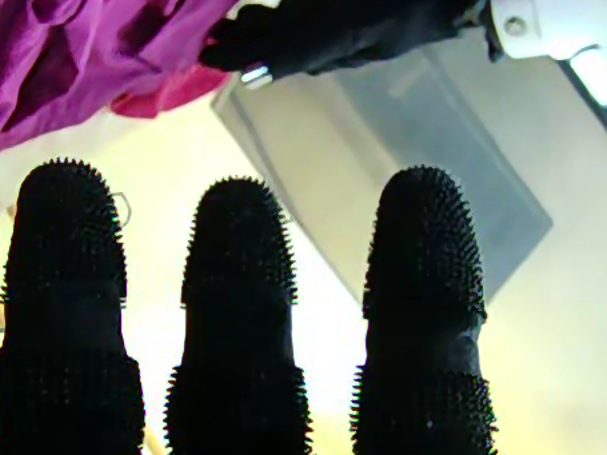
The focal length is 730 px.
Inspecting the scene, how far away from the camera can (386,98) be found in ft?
2.948

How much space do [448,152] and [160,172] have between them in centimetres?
39.7

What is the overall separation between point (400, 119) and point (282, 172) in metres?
0.201

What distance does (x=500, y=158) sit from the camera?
98.1cm

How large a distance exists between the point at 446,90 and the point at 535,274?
0.260 metres

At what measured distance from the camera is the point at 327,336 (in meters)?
0.749

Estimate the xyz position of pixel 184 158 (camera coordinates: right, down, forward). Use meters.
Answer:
(-0.119, -0.068, 0.715)

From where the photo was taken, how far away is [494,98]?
39.65 inches

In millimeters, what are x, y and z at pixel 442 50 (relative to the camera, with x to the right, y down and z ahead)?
(178, -232, 980)

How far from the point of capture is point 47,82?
322mm

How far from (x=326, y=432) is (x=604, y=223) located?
56.0cm

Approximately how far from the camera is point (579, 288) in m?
0.986

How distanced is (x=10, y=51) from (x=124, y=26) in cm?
10.8

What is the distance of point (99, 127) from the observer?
1.885ft

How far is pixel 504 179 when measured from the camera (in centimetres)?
97.3

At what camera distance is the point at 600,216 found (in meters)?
1.047

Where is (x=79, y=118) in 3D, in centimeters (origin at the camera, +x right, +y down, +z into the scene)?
(-13.7, -6.7, 43.6)
